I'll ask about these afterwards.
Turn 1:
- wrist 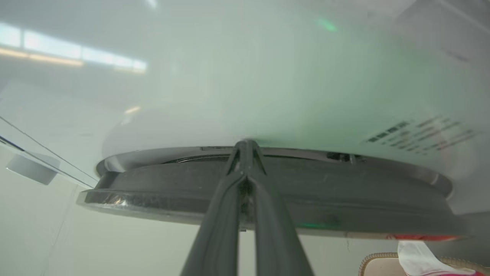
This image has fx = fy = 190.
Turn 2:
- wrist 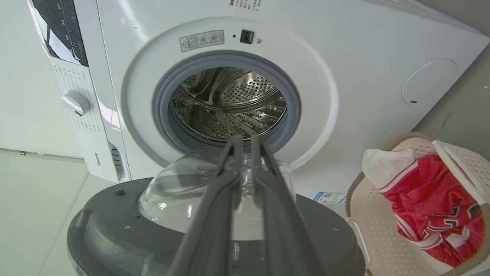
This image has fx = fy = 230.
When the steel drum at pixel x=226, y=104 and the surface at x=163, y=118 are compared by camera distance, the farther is the steel drum at pixel x=226, y=104.
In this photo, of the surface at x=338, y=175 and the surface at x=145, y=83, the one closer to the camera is the surface at x=145, y=83.
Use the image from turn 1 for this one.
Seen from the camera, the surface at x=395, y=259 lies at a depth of 0.394 meters.
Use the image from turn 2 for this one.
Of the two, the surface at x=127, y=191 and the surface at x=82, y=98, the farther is the surface at x=82, y=98.
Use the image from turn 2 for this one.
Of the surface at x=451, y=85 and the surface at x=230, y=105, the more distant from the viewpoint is the surface at x=230, y=105.
